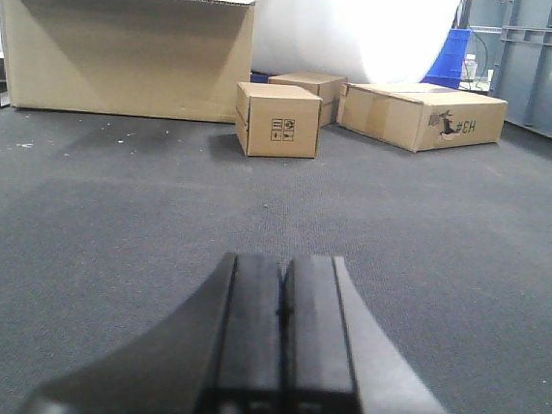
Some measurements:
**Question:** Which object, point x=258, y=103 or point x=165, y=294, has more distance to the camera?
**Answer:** point x=258, y=103

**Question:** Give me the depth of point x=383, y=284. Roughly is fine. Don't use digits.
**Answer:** forty-two centimetres

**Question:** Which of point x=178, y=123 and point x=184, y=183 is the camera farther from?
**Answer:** point x=178, y=123

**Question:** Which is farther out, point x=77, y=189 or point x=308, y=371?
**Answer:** point x=77, y=189

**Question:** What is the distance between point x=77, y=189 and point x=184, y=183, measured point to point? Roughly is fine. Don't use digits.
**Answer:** thirteen centimetres

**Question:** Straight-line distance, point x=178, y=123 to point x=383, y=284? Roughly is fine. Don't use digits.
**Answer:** sixty centimetres

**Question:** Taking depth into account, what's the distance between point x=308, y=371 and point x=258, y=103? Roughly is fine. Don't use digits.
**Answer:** sixty-six centimetres

